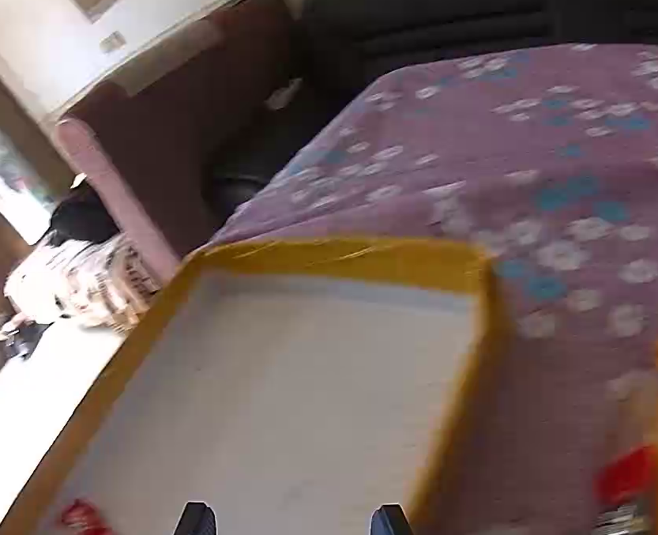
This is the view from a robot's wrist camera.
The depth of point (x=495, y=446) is 7.7in.
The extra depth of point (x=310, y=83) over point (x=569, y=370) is 54.6in.
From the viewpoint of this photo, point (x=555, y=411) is 7.8in away.
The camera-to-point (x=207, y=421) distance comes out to 10.7in.
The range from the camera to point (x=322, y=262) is 12.1in.
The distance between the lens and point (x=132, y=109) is 47.6in.
